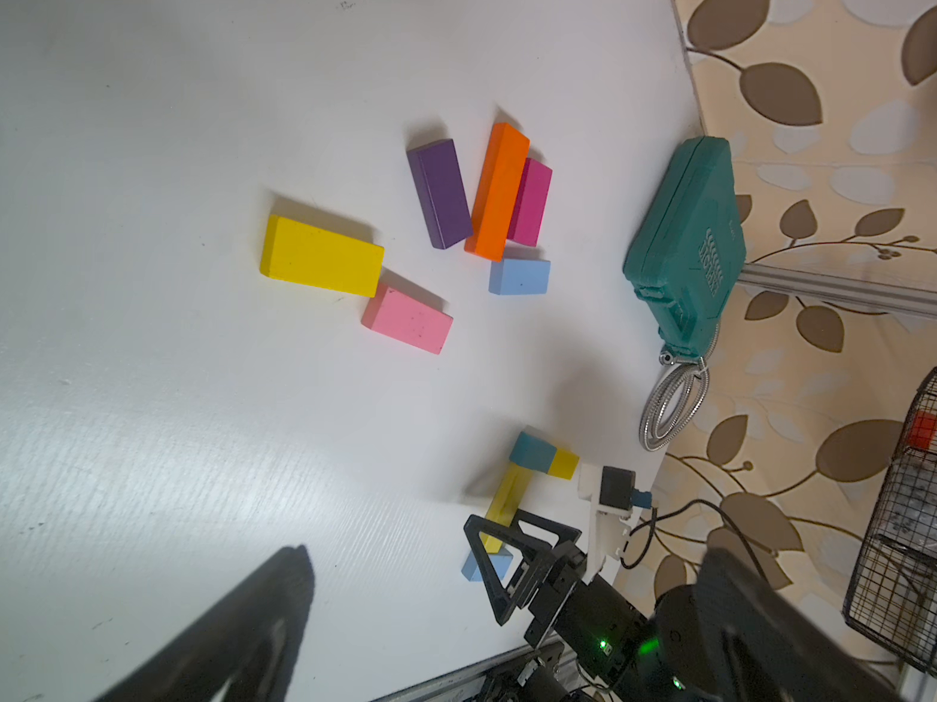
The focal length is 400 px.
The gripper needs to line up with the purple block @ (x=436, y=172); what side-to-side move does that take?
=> left: 4.4 cm
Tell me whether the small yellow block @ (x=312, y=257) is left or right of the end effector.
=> left
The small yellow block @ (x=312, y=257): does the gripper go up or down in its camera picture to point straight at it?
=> up
